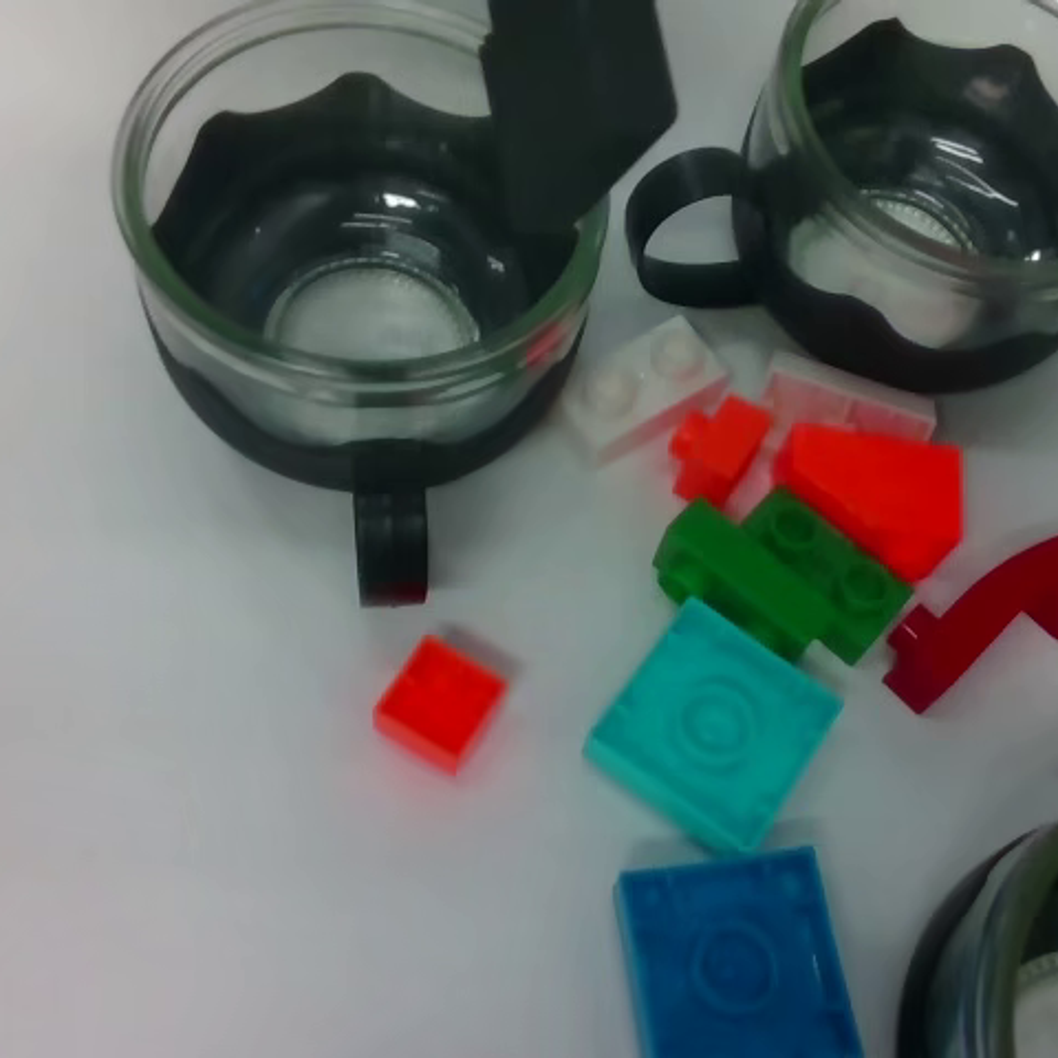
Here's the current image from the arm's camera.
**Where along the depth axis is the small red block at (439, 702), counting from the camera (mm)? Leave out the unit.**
210

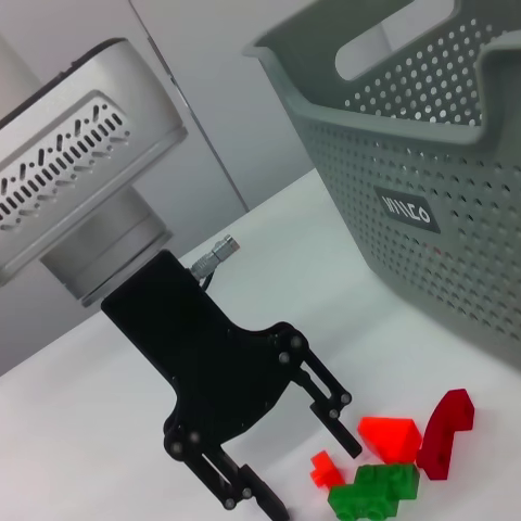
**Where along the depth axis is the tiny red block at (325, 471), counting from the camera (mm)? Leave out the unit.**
357

